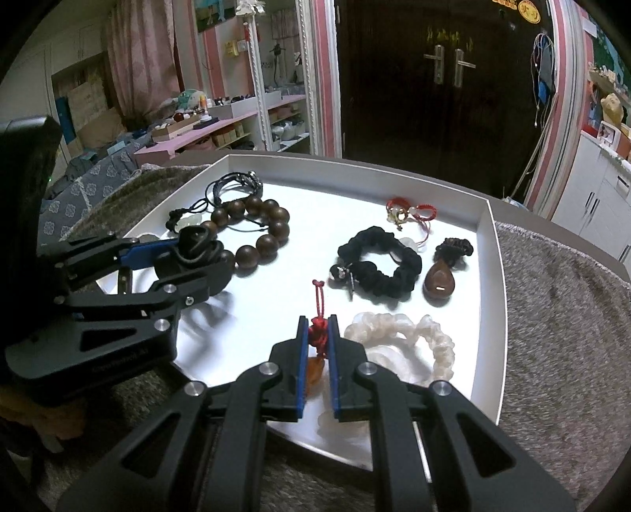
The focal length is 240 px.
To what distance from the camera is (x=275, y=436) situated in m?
0.108

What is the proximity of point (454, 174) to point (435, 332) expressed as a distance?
1717 millimetres

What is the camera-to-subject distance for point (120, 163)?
41.22 inches

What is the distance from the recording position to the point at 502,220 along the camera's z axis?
0.232 metres

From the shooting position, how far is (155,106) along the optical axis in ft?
5.657

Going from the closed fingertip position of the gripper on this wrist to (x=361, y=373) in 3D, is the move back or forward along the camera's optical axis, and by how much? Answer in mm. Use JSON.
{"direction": "back", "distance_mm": 53}

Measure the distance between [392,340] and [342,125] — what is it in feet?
5.877

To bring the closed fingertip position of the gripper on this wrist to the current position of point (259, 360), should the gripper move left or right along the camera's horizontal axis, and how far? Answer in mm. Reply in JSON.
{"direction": "left", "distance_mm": 37}

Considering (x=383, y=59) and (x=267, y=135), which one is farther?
(x=267, y=135)

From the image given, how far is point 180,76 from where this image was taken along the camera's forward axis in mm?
1410

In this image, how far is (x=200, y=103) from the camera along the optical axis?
125.7cm

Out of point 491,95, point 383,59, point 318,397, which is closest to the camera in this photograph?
point 318,397

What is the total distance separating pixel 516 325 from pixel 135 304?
0.250 metres

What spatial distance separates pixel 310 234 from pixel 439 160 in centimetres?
161.7

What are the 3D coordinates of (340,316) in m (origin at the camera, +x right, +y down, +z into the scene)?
(0.016, 0.039, 0.163)

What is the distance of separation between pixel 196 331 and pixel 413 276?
0.540 ft

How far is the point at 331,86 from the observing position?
130.3 cm

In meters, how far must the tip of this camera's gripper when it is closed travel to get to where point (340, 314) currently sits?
0.038

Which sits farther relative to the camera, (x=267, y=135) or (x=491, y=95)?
(x=267, y=135)

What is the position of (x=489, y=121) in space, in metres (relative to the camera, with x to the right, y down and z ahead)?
(1.089, -0.866, 1.051)

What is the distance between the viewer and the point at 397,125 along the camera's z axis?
1.405 meters

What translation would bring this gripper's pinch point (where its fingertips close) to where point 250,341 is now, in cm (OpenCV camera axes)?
(-4.5, 1.9, 2.3)

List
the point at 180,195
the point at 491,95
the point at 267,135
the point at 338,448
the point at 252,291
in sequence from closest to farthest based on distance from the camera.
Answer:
the point at 338,448, the point at 252,291, the point at 180,195, the point at 491,95, the point at 267,135

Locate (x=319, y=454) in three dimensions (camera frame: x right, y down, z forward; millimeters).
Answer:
(2, 83, 78)

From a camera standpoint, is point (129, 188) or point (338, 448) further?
point (129, 188)

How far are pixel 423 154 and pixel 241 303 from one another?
66.70 inches

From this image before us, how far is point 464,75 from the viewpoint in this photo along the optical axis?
3.077 feet
